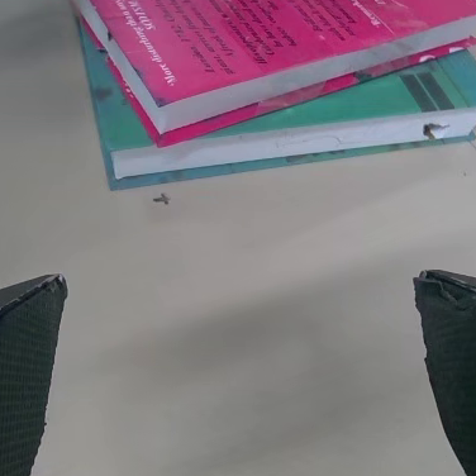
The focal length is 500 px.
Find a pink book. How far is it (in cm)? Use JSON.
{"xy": [214, 24], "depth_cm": 27.7}
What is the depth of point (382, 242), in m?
0.275
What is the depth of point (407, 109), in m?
0.295
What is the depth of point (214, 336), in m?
0.236
